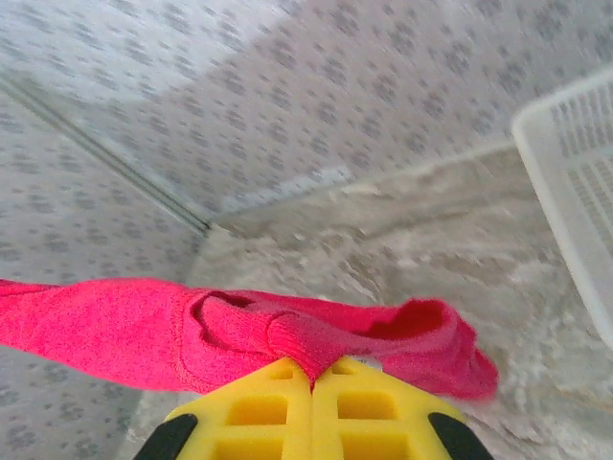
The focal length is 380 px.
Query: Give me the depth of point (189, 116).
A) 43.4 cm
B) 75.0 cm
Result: B
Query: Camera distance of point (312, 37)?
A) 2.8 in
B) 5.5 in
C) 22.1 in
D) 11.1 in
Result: C
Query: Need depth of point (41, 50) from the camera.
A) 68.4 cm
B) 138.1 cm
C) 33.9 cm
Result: A
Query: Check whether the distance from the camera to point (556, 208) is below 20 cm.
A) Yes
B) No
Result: B
